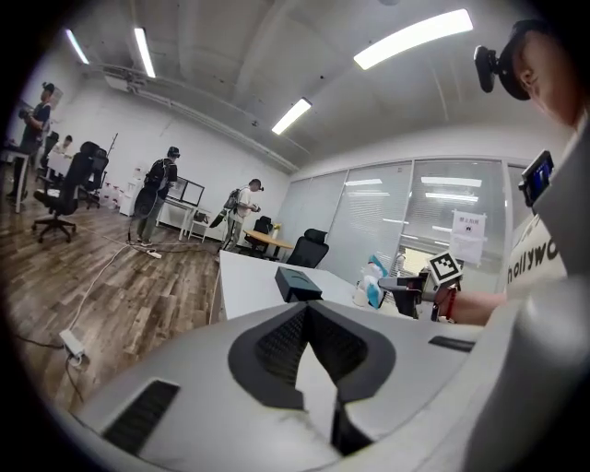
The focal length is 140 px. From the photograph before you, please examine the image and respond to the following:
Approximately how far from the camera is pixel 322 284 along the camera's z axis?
2.843ft

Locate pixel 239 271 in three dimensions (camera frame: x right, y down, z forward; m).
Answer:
(-0.288, 0.184, 0.609)

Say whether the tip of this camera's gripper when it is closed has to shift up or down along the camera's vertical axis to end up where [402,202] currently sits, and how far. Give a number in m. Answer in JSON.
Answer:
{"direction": "up", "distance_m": 0.419}

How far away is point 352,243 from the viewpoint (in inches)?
73.23

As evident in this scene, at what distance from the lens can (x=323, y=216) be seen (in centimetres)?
253.9

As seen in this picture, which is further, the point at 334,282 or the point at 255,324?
the point at 334,282

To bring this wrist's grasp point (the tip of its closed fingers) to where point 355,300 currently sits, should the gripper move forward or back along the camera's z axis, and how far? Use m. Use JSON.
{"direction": "forward", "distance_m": 0.587}

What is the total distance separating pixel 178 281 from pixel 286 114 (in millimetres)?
2980

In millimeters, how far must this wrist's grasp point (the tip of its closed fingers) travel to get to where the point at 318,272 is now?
1112

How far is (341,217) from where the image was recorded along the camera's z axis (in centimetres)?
217.0

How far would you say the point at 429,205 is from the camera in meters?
1.179

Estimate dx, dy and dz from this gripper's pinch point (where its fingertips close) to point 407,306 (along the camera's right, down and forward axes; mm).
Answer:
(247, 123, 148)

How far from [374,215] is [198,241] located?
355.8 centimetres

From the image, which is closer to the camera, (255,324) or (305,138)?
(255,324)

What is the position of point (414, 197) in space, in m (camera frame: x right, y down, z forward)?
(1.331, -0.406, 1.334)

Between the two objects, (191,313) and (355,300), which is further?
(191,313)

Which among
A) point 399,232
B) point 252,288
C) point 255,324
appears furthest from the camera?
point 399,232

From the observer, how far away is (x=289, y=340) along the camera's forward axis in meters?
0.076

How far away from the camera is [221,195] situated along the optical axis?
3193mm

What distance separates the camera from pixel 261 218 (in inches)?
150.59

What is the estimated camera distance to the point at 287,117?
2070mm

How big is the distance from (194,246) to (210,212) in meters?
0.997

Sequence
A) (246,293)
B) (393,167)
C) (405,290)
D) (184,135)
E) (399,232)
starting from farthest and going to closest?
(184,135)
(393,167)
(399,232)
(246,293)
(405,290)

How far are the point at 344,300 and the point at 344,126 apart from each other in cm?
361.5

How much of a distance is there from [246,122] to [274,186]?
75.87 inches

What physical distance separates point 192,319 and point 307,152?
13.028 ft

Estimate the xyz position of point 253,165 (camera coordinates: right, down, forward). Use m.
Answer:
(-1.312, -1.858, 3.526)
